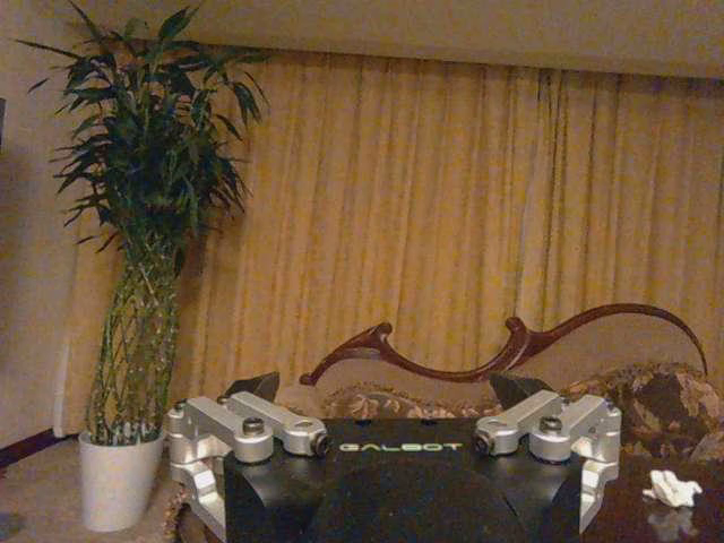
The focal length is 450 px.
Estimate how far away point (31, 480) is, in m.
2.029
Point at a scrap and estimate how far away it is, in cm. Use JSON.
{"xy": [673, 489], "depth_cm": 54.9}
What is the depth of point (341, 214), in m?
2.448
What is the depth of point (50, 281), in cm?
234.4
